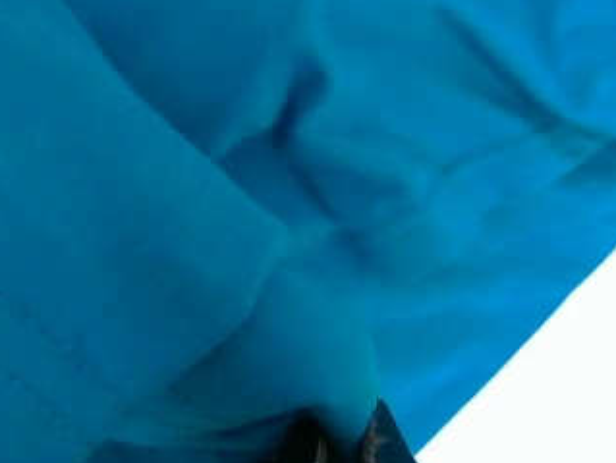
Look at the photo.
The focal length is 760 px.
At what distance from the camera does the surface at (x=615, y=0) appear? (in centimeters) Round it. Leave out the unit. 25
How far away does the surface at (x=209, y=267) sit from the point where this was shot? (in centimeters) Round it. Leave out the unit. 13
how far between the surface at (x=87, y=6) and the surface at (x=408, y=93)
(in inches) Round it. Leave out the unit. 3
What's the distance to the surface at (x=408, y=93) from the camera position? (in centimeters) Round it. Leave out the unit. 21
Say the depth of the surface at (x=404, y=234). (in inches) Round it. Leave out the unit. 9
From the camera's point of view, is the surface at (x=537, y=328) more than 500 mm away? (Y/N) N
